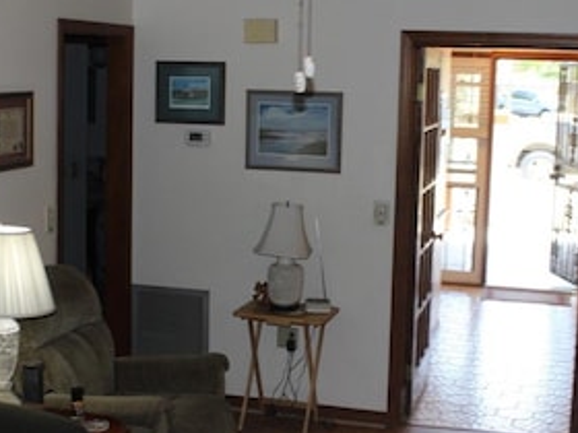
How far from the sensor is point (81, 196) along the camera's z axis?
6941 millimetres

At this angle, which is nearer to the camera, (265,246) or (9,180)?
(9,180)

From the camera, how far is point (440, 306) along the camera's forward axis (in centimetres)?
910

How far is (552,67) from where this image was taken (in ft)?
33.7

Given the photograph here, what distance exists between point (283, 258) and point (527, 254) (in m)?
4.96

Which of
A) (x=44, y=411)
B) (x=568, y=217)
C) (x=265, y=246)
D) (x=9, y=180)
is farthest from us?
(x=568, y=217)

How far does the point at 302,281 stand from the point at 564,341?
2829 millimetres

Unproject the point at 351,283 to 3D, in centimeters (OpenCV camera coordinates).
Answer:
(32, 34, 619)

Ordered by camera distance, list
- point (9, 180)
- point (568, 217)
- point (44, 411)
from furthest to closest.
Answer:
point (568, 217) → point (9, 180) → point (44, 411)

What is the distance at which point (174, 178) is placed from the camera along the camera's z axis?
6355 mm

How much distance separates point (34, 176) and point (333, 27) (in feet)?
5.82

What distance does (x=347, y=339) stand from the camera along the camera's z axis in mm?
6232

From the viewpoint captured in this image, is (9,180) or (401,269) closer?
(9,180)

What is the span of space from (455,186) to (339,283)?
3.90 metres

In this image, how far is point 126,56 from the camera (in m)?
6.26

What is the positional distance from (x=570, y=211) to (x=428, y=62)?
353 cm

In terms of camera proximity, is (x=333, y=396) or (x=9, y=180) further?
(x=333, y=396)

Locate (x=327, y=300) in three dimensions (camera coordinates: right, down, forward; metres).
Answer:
(0.19, 0.43, 6.17)

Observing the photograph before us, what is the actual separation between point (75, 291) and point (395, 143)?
1.89 meters

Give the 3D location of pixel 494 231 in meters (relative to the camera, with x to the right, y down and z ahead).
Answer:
(1.81, 0.14, 10.68)

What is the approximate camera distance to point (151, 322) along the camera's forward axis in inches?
254

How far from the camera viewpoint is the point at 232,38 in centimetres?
619

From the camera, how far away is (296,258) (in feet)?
19.6
